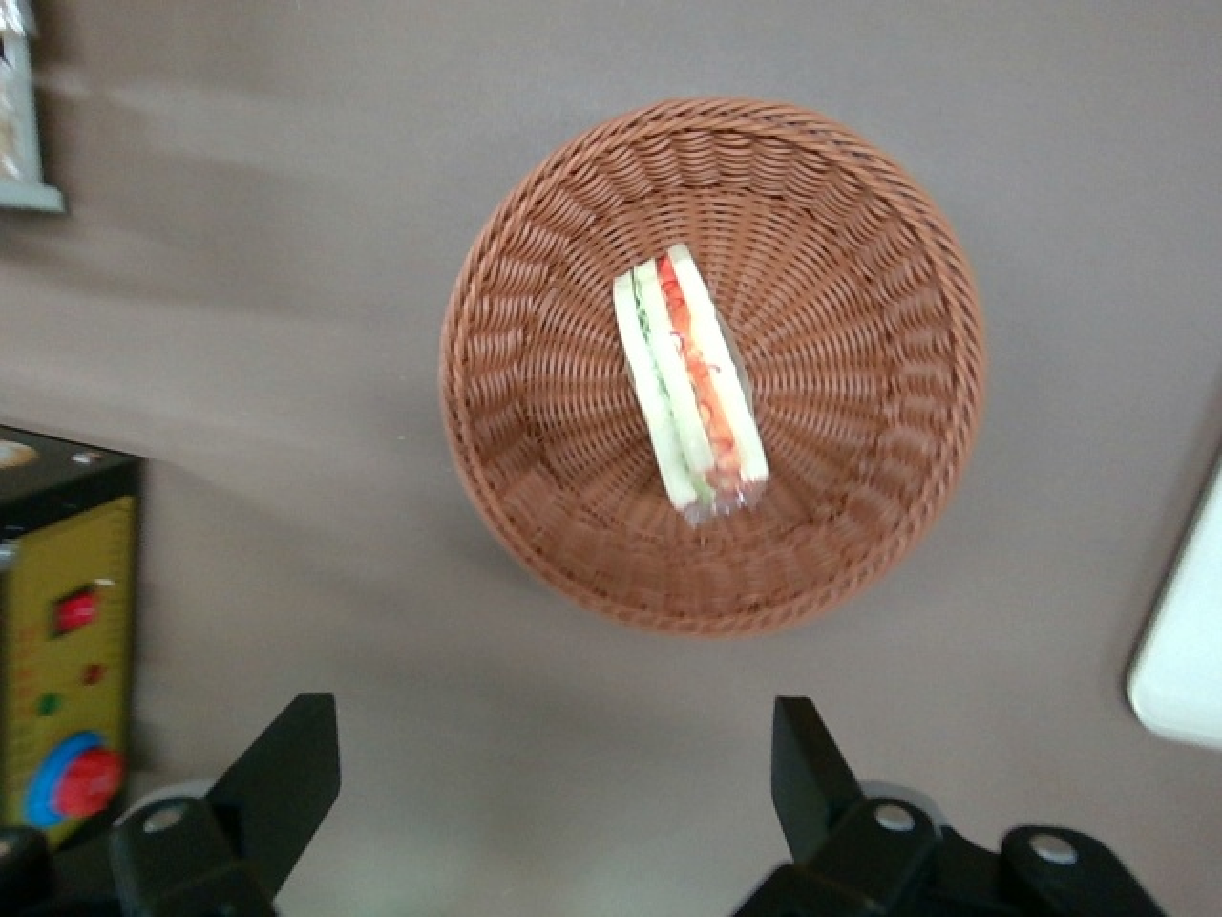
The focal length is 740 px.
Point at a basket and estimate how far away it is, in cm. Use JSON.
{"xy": [516, 478], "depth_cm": 44.2}
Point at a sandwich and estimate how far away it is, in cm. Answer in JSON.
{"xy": [690, 384], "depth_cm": 35.9}
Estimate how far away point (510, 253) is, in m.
0.399
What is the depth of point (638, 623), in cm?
43.7
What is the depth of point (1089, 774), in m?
0.503
